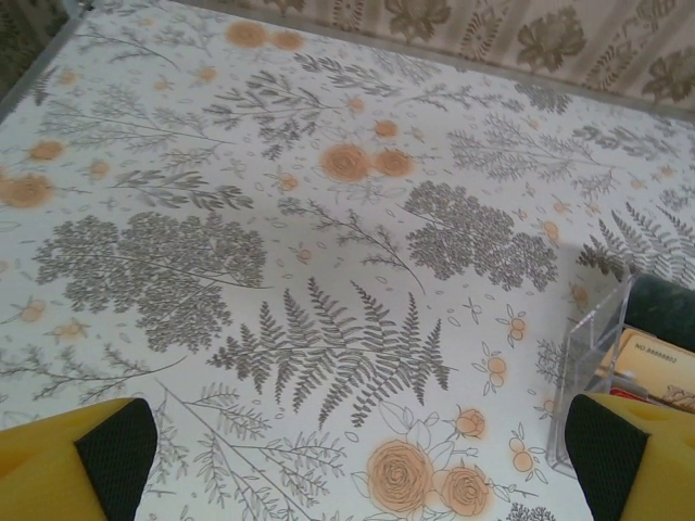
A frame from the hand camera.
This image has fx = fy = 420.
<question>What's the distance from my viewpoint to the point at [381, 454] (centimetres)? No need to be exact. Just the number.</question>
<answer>26</answer>
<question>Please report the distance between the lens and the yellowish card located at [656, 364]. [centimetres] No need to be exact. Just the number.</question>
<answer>24</answer>
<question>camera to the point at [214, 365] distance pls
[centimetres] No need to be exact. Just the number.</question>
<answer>27</answer>
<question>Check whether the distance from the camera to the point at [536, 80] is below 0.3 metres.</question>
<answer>No.</answer>
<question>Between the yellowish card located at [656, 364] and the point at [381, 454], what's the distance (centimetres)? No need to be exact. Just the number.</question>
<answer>17</answer>
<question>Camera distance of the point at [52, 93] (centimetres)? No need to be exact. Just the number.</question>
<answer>36</answer>
